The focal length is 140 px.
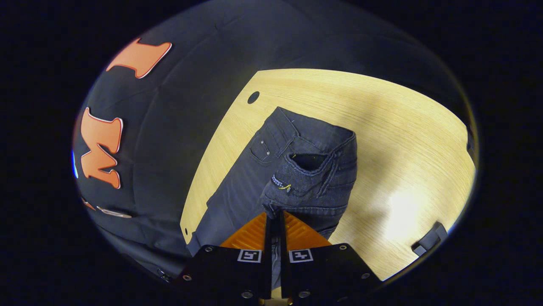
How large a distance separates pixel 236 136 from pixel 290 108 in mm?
204

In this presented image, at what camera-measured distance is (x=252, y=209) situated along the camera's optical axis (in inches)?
9.69

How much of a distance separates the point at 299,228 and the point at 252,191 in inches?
7.05

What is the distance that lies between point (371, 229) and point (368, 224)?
0.010 m

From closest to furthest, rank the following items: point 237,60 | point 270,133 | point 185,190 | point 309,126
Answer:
point 309,126, point 270,133, point 237,60, point 185,190

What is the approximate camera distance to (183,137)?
0.462 meters

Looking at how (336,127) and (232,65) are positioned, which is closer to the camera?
(336,127)

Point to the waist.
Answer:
(306, 178)

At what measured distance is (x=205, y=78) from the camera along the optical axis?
38.3 cm

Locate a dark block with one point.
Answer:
(428, 242)

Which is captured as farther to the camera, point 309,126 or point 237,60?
point 237,60

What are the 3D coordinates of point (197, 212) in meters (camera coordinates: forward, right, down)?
(0.479, -0.328, 0.278)

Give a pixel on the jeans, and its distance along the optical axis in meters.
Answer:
(242, 187), 0.292 meters

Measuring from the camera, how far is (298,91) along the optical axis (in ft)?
0.934

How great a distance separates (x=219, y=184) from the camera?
0.391 meters

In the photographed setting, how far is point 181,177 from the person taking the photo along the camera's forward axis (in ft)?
1.831

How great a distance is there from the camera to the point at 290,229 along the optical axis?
3.77 inches

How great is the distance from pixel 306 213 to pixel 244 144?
28.2 centimetres

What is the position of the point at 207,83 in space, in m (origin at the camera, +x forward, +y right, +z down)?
(0.401, -0.248, -0.313)

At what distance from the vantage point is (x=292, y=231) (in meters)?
0.093
